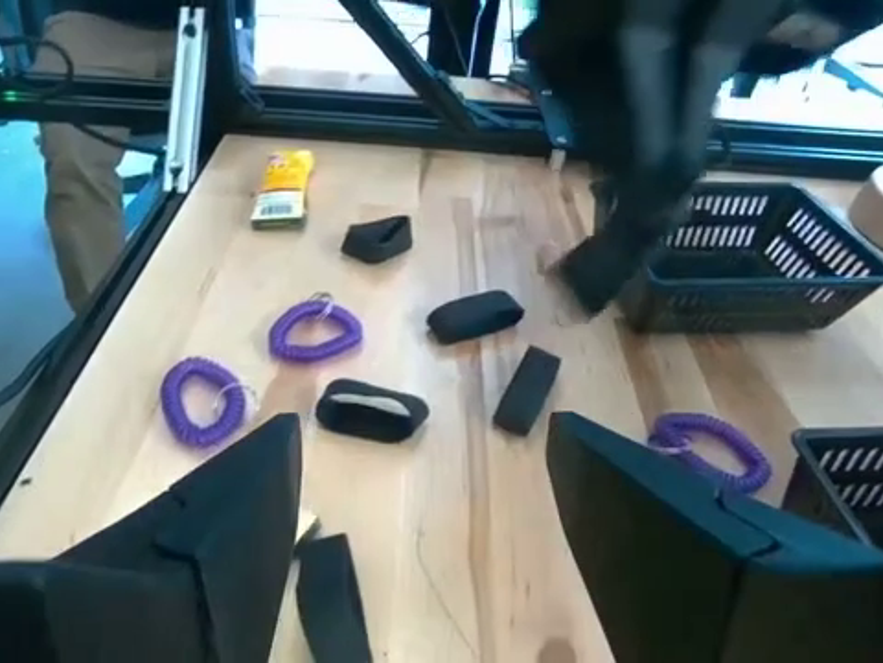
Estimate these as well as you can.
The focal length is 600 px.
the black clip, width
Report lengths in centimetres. 2.7
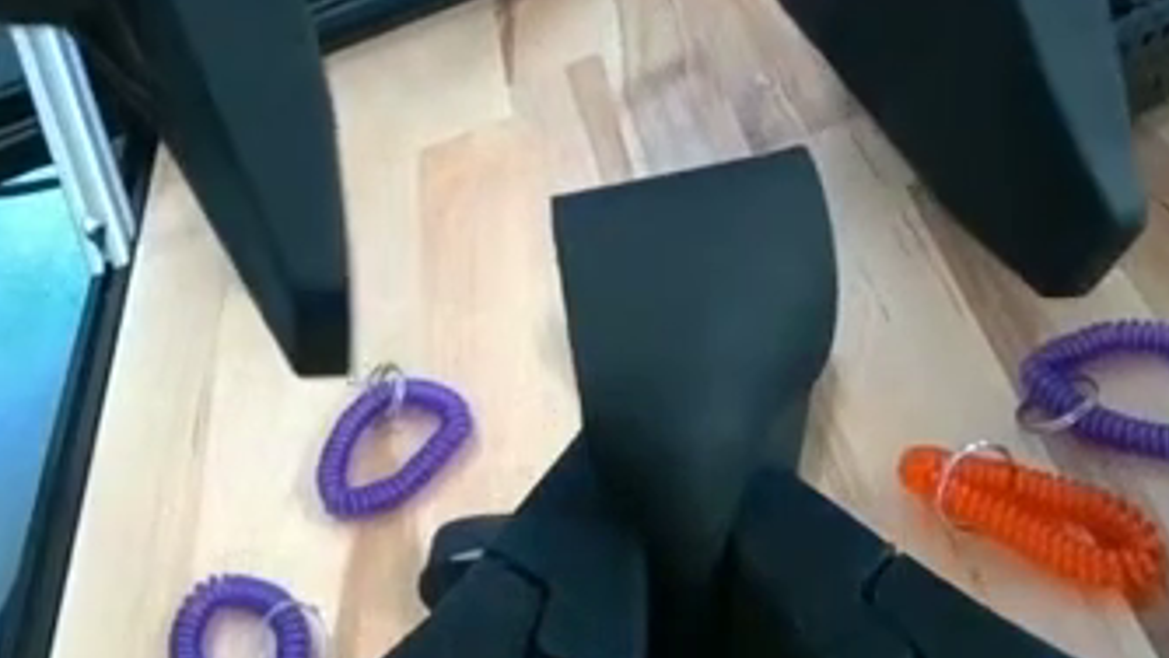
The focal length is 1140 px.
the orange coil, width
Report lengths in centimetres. 2.3
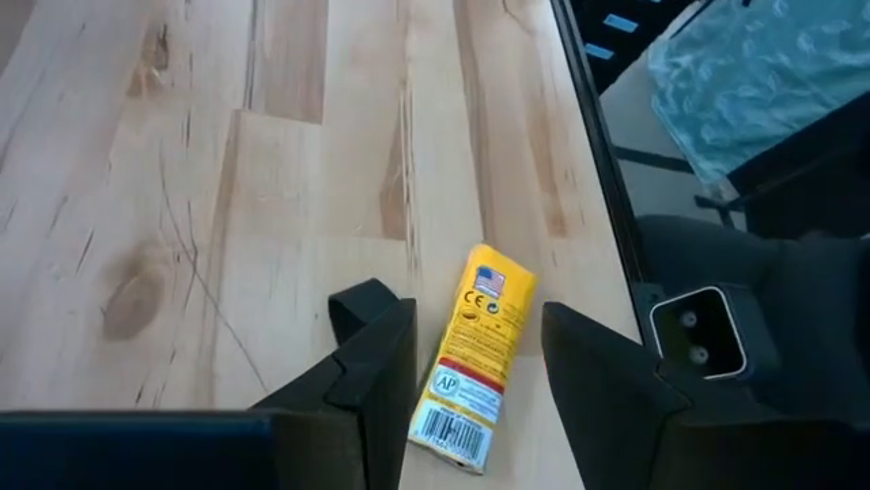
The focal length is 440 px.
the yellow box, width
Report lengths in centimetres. 3.4
